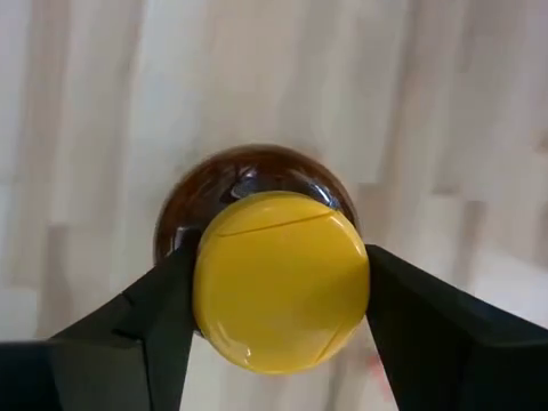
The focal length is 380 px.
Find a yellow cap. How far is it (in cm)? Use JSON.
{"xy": [282, 285], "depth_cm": 9.1}
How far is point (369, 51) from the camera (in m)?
0.254
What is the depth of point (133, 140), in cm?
24.6
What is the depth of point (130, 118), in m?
0.245
